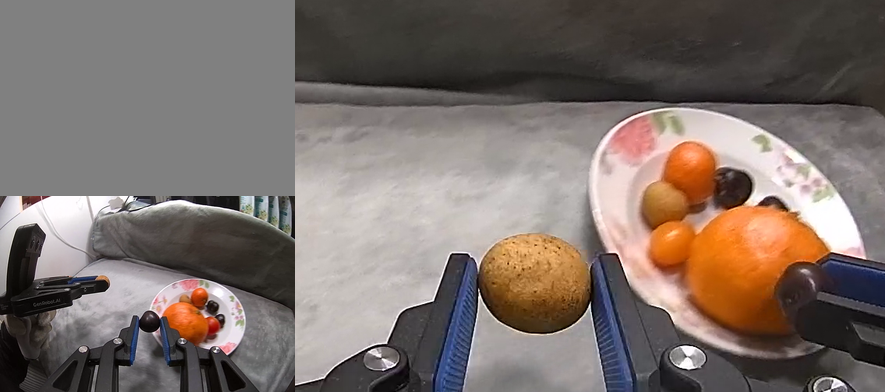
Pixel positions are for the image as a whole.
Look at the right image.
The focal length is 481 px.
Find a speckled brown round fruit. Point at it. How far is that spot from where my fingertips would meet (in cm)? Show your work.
Where the fingertips would meet: at (533, 269), depth ≈ 13.1 cm
Speckled brown round fruit: at (535, 284), depth ≈ 11.0 cm
Forward = object depth - fingertip depth = 11.0 - 13.1 = -2.1 cm
Right of the fingertips ≈ 0.1 cm
Down from the fingertips ≈ -0.2 cm
Straight-line distance = √(forward² + right² + down²) = √((-2.1)² + 0.1² + (-0.2)²) = 2.1 cm
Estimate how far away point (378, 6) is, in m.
0.27
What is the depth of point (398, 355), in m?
0.08
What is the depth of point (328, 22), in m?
0.27
